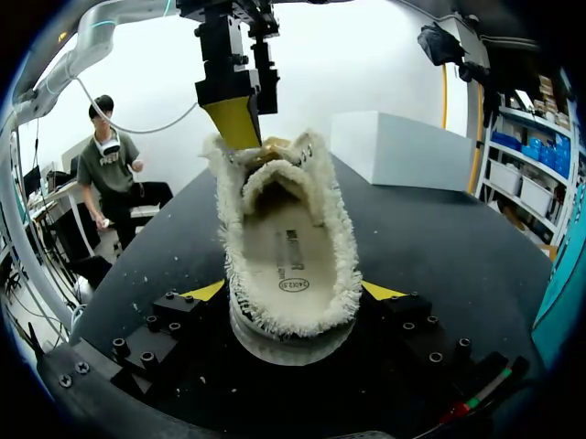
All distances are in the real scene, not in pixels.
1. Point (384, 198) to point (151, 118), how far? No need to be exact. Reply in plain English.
Between point (384, 198) and point (151, 118), the distance is 181 centimeters.
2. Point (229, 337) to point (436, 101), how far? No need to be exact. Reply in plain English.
Between point (229, 337) and point (436, 101), the distance is 221 centimeters.
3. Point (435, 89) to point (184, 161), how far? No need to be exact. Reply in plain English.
Between point (435, 89) and point (184, 161), the distance is 245 centimeters.
